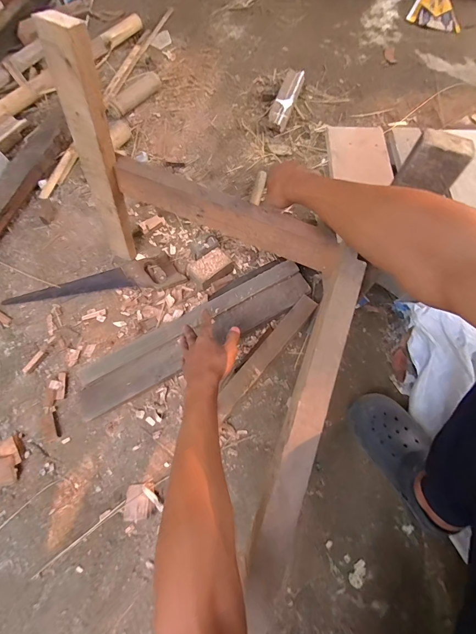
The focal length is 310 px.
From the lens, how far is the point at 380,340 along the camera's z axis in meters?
0.739

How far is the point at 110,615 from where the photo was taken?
56.3 centimetres

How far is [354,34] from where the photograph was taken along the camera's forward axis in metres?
1.123

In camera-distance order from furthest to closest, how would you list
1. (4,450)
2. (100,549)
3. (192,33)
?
(192,33) → (4,450) → (100,549)

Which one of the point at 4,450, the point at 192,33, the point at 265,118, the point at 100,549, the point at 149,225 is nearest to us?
the point at 100,549

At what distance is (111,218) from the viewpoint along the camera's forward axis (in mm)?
681

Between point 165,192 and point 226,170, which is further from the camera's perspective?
point 226,170

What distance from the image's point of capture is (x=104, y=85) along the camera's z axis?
3.335 feet

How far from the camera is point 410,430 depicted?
60.9 cm

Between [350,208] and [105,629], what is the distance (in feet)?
2.593

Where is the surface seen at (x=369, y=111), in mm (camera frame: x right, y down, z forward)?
(430, -672, 1022)

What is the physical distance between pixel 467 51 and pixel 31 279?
1.612m

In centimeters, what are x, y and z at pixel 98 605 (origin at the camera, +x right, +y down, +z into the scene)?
(-25.0, 51.9, 56.2)

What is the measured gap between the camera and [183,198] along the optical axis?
59.2cm

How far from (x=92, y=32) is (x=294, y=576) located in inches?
66.60

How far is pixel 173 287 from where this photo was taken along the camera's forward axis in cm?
75.9

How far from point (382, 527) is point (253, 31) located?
1533 millimetres

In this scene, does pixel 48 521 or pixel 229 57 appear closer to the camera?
pixel 48 521

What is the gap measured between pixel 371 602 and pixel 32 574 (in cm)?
62.2

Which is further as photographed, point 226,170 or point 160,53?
point 160,53

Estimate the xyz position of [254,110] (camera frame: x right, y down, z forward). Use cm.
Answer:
(5.2, -65.8, 99.6)

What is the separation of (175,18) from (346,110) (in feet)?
2.321

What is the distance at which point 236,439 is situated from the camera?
658mm
